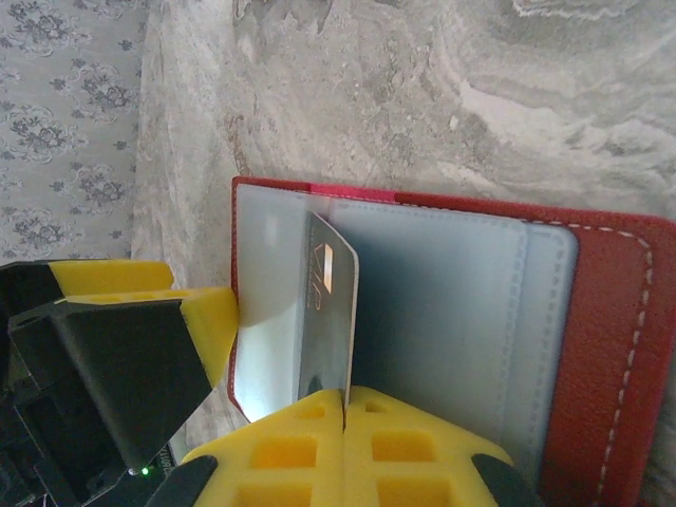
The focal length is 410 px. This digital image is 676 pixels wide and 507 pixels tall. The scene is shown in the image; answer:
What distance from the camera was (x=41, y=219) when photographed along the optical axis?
488 millimetres

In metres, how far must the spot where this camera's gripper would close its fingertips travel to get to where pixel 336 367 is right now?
0.01

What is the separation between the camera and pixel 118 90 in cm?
48.6

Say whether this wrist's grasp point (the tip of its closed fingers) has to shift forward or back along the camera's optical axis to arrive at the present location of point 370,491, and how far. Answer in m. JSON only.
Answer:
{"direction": "back", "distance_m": 0.038}

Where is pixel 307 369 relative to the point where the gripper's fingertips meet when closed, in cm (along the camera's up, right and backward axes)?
(0.0, -1.1, -3.4)

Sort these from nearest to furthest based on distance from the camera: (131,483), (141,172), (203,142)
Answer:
(203,142) < (131,483) < (141,172)

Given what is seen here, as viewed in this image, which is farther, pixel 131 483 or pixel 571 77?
pixel 131 483

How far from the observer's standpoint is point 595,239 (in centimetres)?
6.2

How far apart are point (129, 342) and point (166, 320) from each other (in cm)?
1.3

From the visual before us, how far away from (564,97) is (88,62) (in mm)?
542

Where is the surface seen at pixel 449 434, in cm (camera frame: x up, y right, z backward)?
(-3.1, 1.9, -7.0)

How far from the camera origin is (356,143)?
120 millimetres

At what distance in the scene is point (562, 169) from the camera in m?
0.07

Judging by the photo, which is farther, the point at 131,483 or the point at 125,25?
the point at 125,25

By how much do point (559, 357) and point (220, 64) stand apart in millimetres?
224

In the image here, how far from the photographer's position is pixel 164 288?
0.25 metres

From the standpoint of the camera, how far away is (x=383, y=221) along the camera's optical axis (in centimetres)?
9.9

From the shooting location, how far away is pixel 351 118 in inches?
4.82

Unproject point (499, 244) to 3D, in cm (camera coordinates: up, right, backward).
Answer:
(0.2, 2.8, -7.3)

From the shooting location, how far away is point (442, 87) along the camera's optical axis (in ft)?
0.30

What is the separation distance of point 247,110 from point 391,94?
10.3cm

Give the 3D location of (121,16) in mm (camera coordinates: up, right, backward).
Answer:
(271, -248, -465)

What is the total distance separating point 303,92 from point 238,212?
0.190 ft

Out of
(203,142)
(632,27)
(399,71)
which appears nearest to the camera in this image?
(632,27)

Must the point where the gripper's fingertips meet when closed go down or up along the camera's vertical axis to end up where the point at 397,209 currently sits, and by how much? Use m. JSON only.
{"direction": "up", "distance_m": 0.046}

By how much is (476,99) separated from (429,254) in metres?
0.03

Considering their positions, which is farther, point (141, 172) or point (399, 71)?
point (141, 172)
